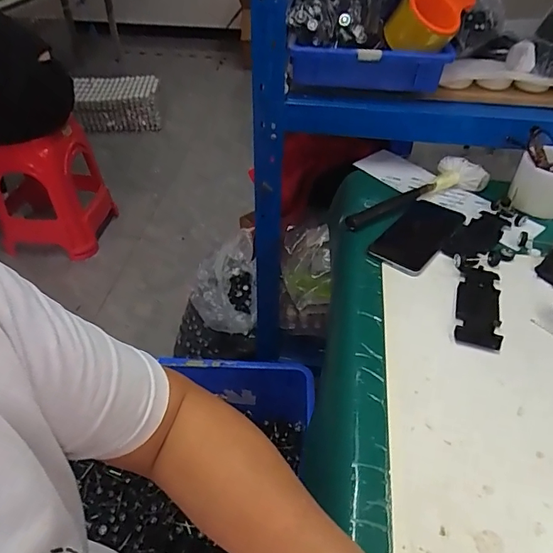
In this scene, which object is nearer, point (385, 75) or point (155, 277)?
point (385, 75)

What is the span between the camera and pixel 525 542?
348 millimetres

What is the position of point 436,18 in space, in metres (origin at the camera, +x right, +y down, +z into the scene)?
(0.235, -0.379, 0.668)

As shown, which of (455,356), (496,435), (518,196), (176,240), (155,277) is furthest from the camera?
(176,240)

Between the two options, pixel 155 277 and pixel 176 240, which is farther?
pixel 176 240

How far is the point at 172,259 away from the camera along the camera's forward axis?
1.77 m

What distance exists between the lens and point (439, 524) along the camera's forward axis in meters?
0.35

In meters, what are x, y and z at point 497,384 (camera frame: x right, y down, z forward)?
(0.218, 0.106, 0.448)

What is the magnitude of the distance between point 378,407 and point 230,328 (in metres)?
0.81

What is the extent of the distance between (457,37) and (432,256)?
1.224ft

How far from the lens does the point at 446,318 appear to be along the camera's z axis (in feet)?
1.68

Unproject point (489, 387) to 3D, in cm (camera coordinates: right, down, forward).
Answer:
(20.8, 10.9, 44.5)

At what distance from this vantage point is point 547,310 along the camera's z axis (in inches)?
20.71

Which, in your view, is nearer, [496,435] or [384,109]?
[496,435]

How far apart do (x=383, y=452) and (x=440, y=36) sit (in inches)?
23.38

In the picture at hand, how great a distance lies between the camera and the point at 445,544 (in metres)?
0.34

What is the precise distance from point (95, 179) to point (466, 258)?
1.78m

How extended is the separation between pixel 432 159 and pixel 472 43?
32.8cm

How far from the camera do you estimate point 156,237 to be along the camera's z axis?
199.9 centimetres

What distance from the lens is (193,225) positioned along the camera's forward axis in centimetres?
207.8

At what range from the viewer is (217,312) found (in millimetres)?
1230

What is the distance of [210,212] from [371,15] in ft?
5.09

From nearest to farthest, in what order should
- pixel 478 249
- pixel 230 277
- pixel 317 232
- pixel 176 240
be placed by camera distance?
pixel 478 249
pixel 317 232
pixel 230 277
pixel 176 240
